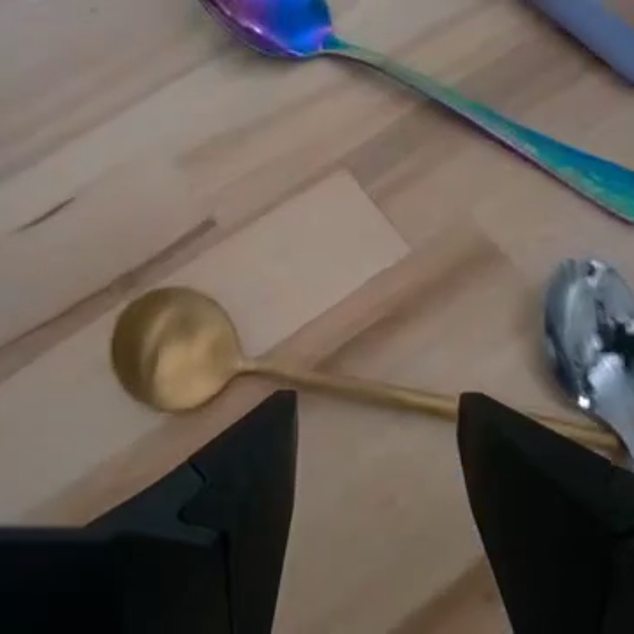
If a scanner swept across the photo starting from its right edge, which would it reach first, the iridescent spoon at (284, 27) or the gold spoon at (178, 358)?

The iridescent spoon.

To put the iridescent spoon at (284, 27) on the opposite side of the silver spoon at (597, 326) in the camera's view, should it be moved left or right?

Right.

Scanning the photo from right to left, which object comes up first: the silver spoon at (597, 326) or the gold spoon at (178, 358)?

The silver spoon.

